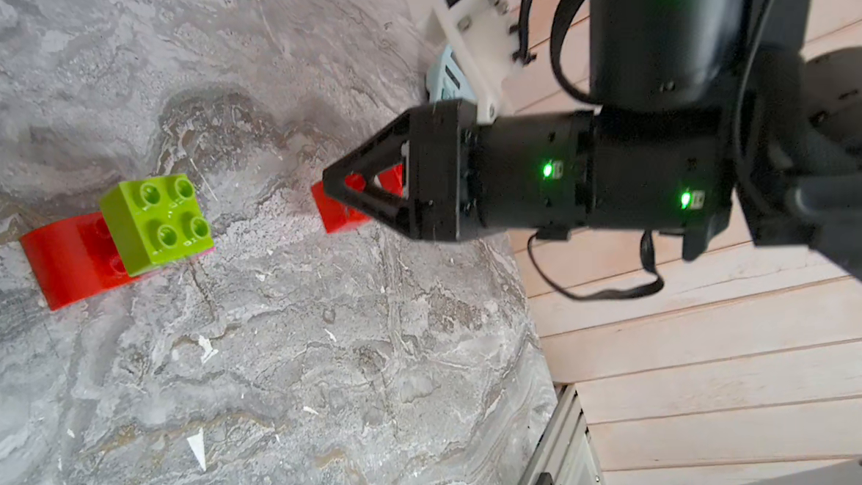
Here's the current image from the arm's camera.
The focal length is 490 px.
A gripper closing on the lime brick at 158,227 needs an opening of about 35 millimetres.
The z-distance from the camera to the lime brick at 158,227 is 191 millimetres.
